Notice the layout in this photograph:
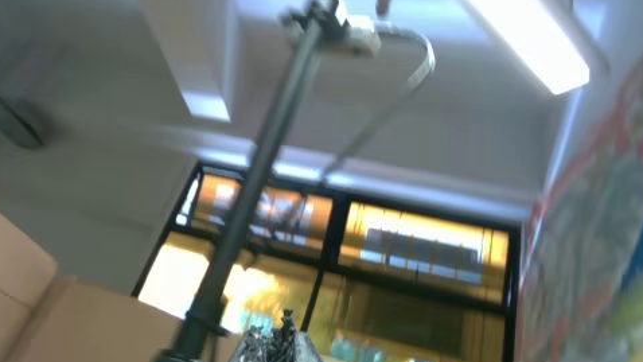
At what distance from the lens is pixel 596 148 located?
204.4 centimetres

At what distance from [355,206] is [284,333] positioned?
3.22 meters

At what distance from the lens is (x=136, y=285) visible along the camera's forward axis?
9.638ft

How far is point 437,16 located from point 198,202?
2136 millimetres

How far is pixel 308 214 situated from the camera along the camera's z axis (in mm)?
3288

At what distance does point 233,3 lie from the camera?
9.084ft

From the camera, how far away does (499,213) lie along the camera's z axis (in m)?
2.94

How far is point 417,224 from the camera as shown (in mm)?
3212

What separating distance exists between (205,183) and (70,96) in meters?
1.32

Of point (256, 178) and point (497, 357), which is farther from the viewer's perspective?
point (497, 357)

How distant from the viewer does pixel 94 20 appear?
125.62 inches

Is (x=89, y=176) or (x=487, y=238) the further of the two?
(x=89, y=176)

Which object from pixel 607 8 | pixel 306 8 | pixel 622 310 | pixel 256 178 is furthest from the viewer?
pixel 607 8

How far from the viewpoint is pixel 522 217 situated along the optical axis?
2.92 metres

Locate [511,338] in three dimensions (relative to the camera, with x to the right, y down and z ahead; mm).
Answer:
(1176, 979, 2779)

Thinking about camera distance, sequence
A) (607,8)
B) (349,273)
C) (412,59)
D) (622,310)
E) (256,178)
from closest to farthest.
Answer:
(256,178) → (622,310) → (607,8) → (412,59) → (349,273)

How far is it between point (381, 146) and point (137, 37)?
1993 mm

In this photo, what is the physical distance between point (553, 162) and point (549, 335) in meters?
1.04

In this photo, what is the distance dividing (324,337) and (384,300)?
47.0 cm

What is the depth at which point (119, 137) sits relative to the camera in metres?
3.48

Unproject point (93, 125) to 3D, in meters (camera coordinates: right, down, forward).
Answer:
(-1.857, -0.451, 3.413)

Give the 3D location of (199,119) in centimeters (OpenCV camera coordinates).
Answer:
(-92.0, -46.6, 323.6)

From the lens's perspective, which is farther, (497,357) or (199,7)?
(497,357)
